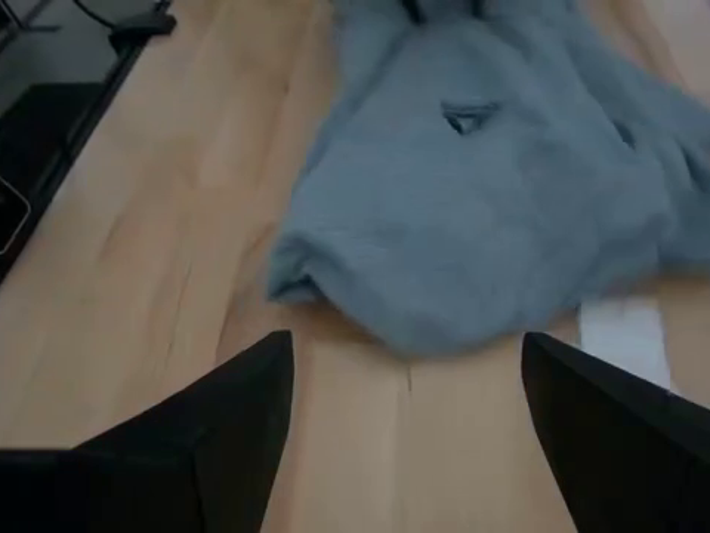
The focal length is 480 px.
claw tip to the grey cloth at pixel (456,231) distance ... 5.5in.
